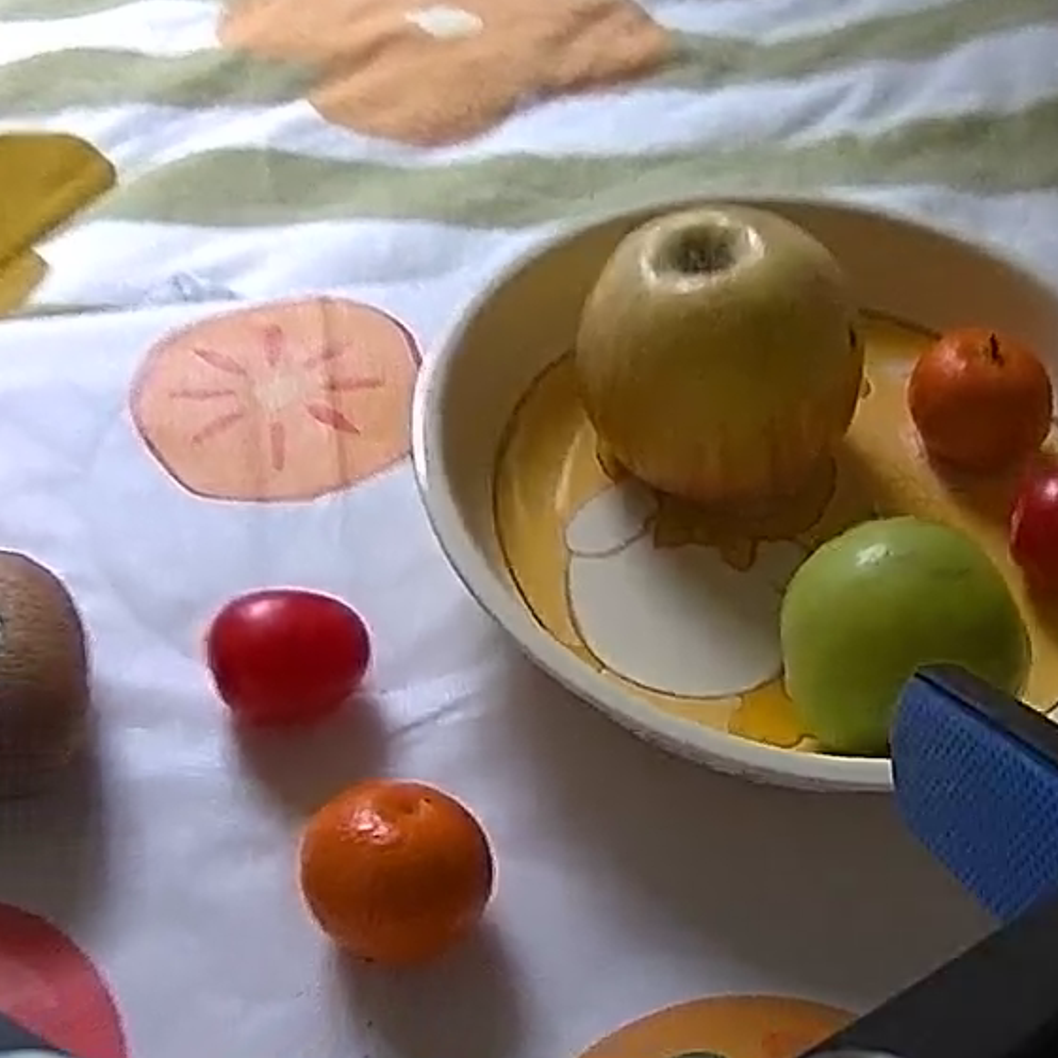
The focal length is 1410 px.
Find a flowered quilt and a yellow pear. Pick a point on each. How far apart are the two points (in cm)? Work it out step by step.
Flowered quilt: pixel (85, 40), depth ~ 90.6 cm
Yellow pear: pixel (719, 351), depth ~ 31.9 cm
Gap across the image ~ 36.9 cm
Depth gap = 90.6 - 31.9 = 58.7 cm
Distance = sqrt(gap across the image**2 + depth gap**2) = sqrt(36.9**2 + 58.7**2) = 69.3 cm
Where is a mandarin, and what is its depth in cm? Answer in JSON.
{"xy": [396, 872], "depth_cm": 25.0}
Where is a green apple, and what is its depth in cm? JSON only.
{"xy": [898, 623], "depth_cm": 26.4}
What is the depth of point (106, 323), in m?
0.413
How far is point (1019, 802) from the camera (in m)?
0.109
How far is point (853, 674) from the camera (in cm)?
26.5
